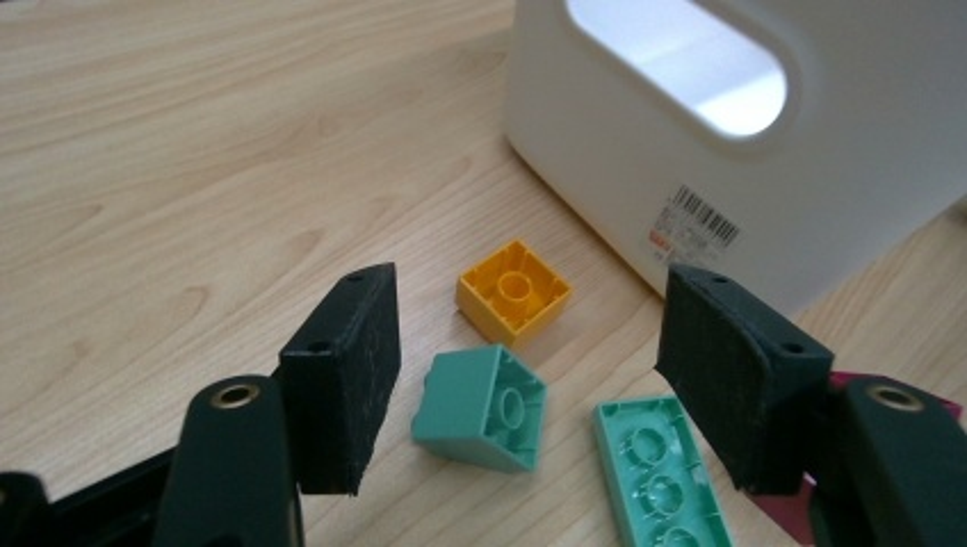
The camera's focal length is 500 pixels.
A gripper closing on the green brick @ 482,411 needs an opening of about 42 mm.
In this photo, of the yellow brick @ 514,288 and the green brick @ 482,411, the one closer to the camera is the green brick.
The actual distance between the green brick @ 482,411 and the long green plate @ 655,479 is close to 66 mm.
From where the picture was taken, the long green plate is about 164 mm away.
